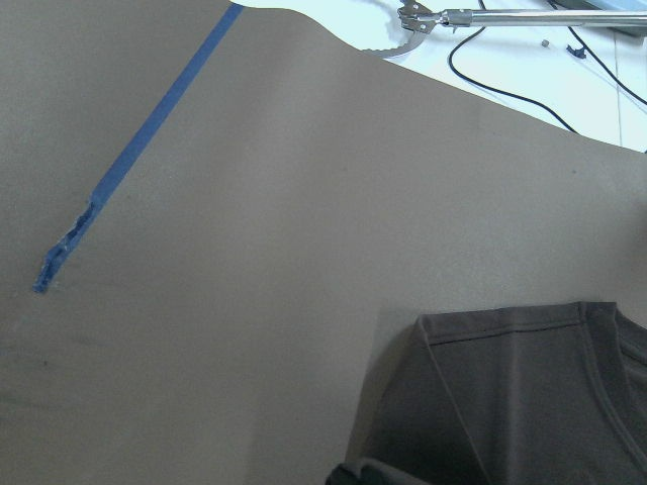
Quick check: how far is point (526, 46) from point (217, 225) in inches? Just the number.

20

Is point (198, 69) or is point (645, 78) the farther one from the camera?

point (645, 78)

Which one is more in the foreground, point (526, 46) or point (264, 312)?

point (264, 312)

